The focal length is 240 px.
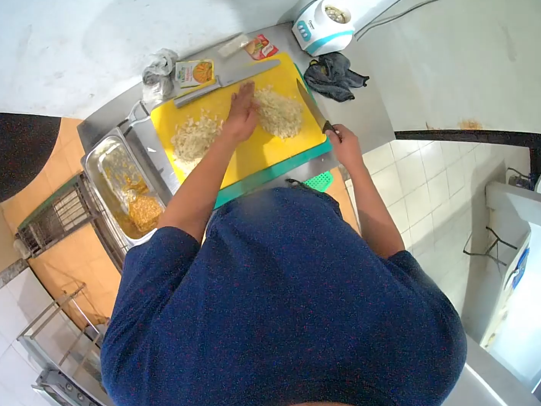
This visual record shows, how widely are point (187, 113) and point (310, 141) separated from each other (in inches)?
14.11

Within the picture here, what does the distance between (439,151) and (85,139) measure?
7.955 ft

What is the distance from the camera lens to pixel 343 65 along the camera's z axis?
0.619 metres

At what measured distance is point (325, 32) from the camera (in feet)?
1.627

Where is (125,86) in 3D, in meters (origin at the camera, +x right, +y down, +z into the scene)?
(-0.417, -0.332, 0.518)

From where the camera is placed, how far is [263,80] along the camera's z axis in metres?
0.577

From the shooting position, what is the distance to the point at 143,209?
0.642 meters

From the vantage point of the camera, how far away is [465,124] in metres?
0.607

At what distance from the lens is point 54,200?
1214 millimetres

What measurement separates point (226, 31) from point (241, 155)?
1.188 feet

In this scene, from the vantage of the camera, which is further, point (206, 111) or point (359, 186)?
point (206, 111)

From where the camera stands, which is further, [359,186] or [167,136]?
[167,136]

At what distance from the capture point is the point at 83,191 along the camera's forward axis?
4.064 ft

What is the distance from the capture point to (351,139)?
22.63 inches

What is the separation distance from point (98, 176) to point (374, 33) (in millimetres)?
1143

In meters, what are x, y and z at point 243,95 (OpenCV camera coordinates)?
(-0.071, -0.291, 0.585)

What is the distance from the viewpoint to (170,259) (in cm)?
31.2

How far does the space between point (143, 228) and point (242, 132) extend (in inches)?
16.78

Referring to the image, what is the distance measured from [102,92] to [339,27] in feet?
2.253

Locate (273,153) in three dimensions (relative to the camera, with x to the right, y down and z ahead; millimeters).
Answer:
(8, -139, 658)
